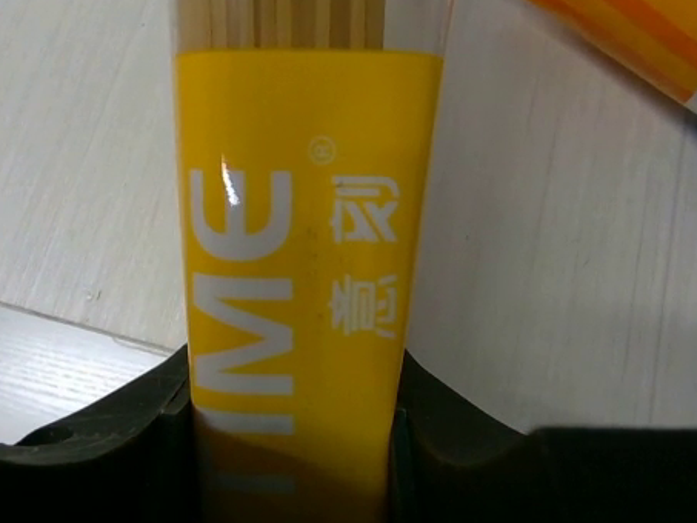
How much more remote from the camera is the spot at (482, 343) than the spot at (228, 8)? Give it in centimeters.
Answer: 8.6 cm
Compute the depth of the spot at (326, 423) in camera coordinates. Give it in centimeters.
Answer: 8.0 cm
What's the z-distance of the spot at (405, 269) from the camera? Give it in centimeters.
Answer: 8.6 cm
Estimate the camera's range to the spot at (153, 417). Give it in centimeters.
Answer: 8.0 cm
How far does the camera sit from the spot at (374, 343)? Give it in centimeters.
Answer: 8.5 cm
Camera-to-spot at (416, 377) range? Give it in centimeters.
Answer: 10.6 cm
what's the real distance the spot at (228, 8) to the spot at (326, 423)
Give it in centimeters.
Answer: 5.6 cm
Measure how far the spot at (374, 343) and the spot at (416, 377) are from each other. Give it in centimeters.
Answer: 2.4 cm
